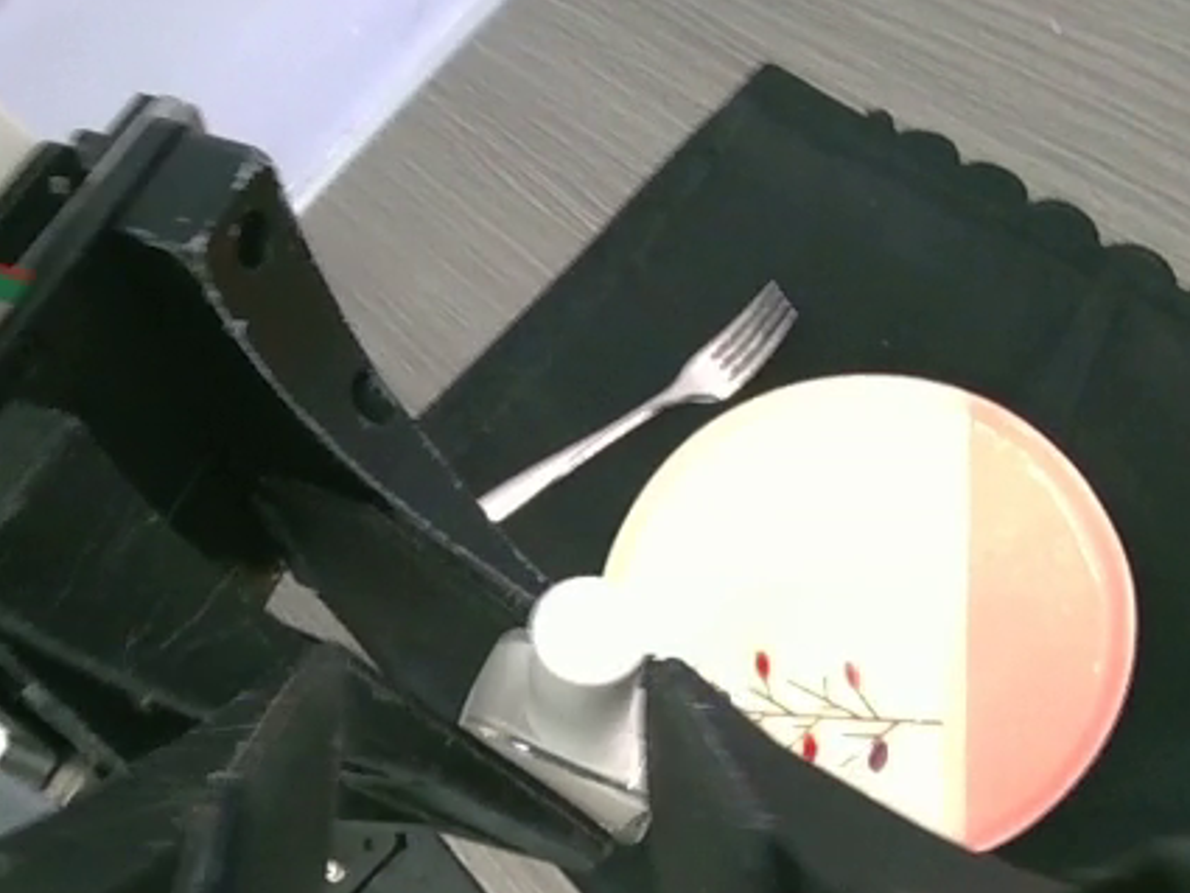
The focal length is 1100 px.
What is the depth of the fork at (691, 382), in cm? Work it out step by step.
True size ≈ 16.1 cm
Opposite edges: (513, 514), (793, 308)
Size in the image = sqrt((793 - 513)^2 + (514 - 308)^2) = 348 px
Depth = focal length * true size / size in the image = 1100 * 16.1 / 348 = 50.9 cm
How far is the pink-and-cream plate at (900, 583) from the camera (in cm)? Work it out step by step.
True size ≈ 20.4 cm
Opposite edges: (691, 438), (1114, 727)
Size in the image = sqrt((1114 - 691)^2 + (727 - 438)^2) = 512 px
Depth = focal length * true size / size in the image = 1100 * 20.4 / 512 = 43.8 cm
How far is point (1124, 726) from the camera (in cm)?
40.0
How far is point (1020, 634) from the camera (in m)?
0.419
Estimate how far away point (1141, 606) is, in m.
0.411
